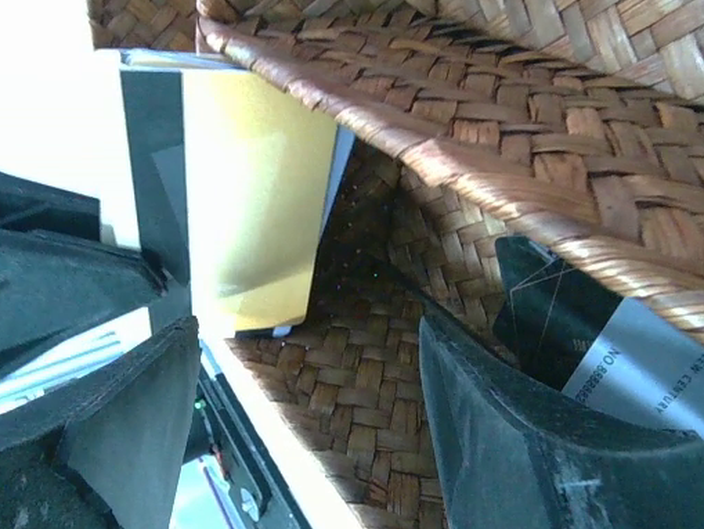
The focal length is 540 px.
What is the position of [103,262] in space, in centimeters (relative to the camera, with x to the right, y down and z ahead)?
(-6.3, -0.1, 13.5)

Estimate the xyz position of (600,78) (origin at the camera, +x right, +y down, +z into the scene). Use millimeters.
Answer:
(57, -43, 126)

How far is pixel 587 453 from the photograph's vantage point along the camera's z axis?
53 mm

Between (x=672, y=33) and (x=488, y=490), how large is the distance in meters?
0.103

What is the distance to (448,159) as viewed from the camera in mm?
78

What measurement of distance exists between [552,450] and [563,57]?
11.2cm

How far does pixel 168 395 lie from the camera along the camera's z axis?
11.7 centimetres

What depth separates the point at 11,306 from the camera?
13.4 cm

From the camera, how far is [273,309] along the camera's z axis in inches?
6.79

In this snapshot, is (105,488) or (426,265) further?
(426,265)

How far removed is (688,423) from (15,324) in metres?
0.175

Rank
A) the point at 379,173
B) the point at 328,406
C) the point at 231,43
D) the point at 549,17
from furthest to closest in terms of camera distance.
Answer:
the point at 379,173 > the point at 328,406 > the point at 549,17 > the point at 231,43

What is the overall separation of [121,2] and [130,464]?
0.172 meters

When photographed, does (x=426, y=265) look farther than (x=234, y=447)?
No

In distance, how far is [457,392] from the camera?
4.11 inches

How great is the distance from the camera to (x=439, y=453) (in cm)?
12.3

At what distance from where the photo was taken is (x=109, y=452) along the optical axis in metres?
0.087

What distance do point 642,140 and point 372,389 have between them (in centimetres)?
10.7

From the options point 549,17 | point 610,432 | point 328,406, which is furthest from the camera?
point 328,406

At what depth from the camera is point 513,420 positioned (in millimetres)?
78

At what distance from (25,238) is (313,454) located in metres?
0.092

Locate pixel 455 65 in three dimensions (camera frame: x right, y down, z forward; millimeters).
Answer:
(23, -44, 121)
